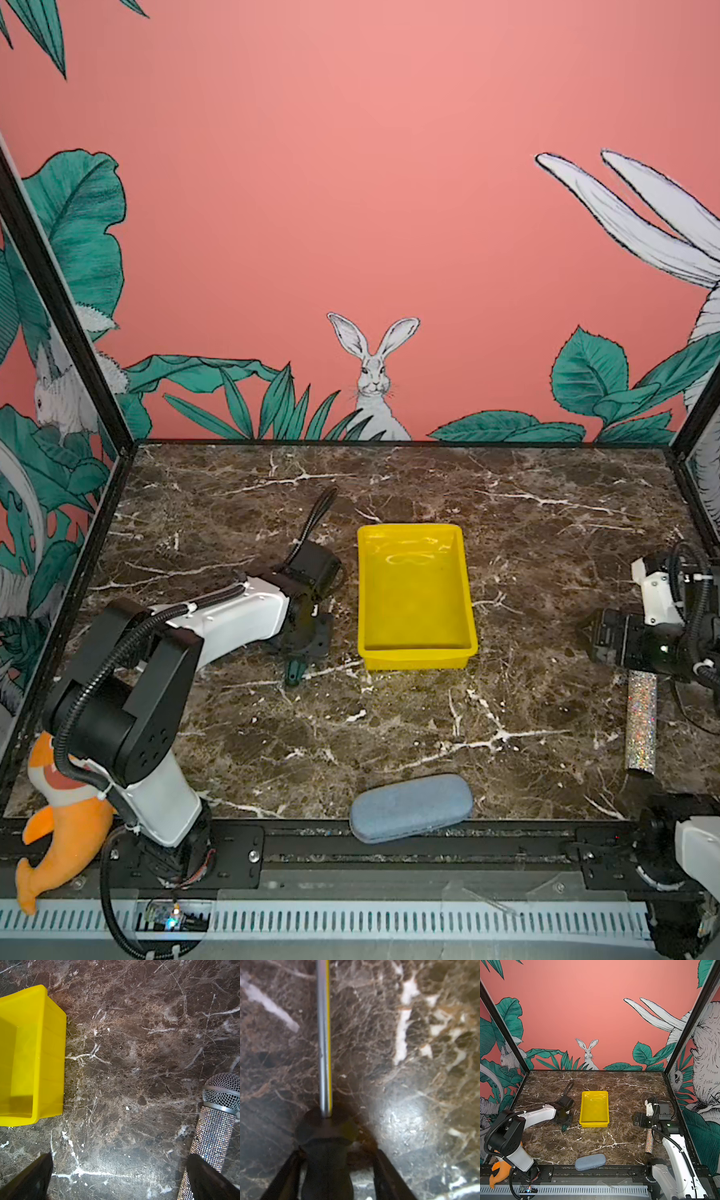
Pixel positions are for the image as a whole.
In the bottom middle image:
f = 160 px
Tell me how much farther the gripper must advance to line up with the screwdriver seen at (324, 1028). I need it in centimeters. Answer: 1.8
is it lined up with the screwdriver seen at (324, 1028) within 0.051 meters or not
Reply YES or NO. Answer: NO
